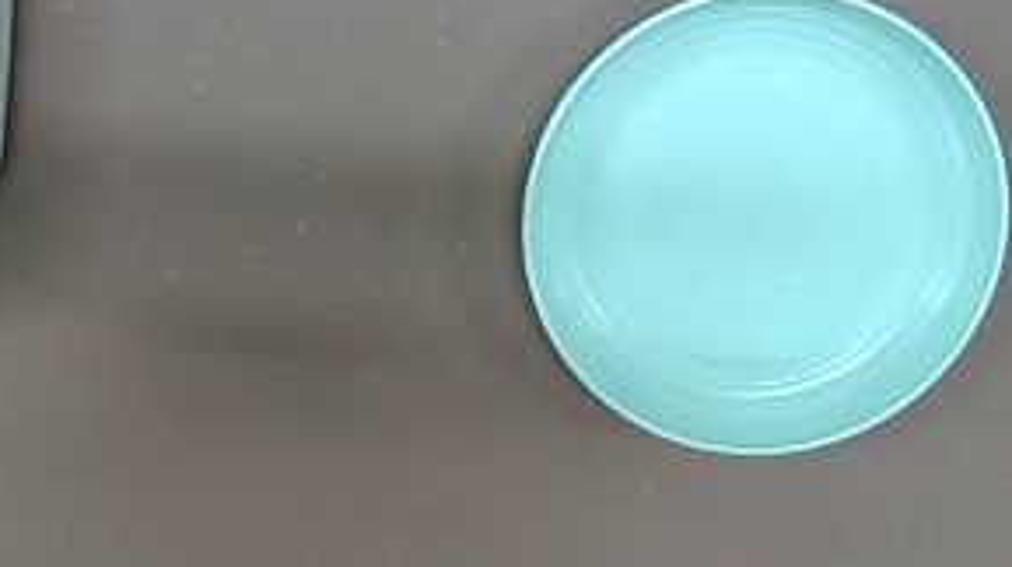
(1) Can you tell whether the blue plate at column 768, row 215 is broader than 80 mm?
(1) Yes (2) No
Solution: (1) Yes
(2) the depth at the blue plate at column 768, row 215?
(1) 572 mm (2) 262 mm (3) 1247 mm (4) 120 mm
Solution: (1) 572 mm
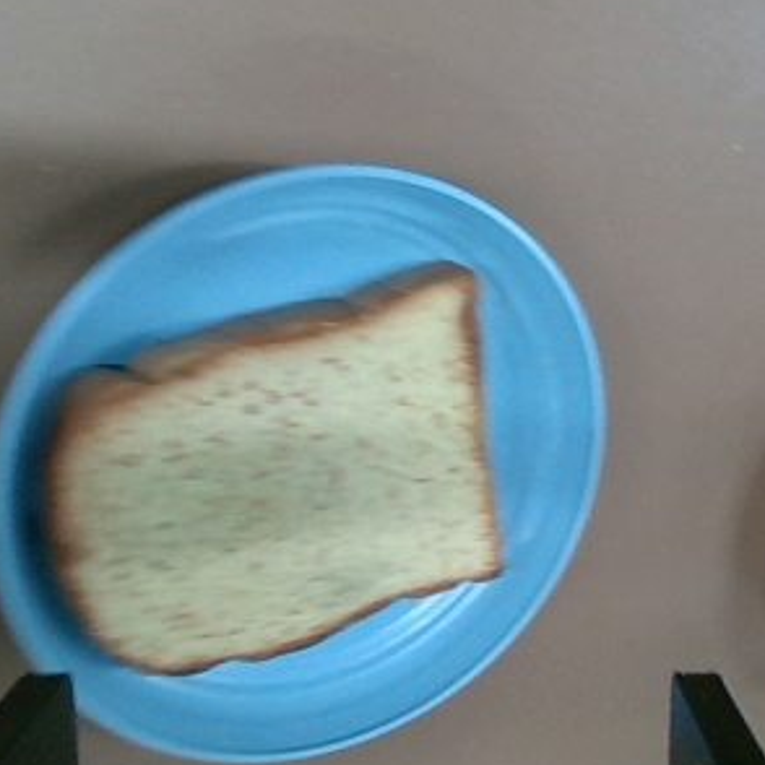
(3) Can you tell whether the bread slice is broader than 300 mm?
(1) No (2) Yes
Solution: (1) No
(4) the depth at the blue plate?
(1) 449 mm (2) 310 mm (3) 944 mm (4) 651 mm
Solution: (2) 310 mm
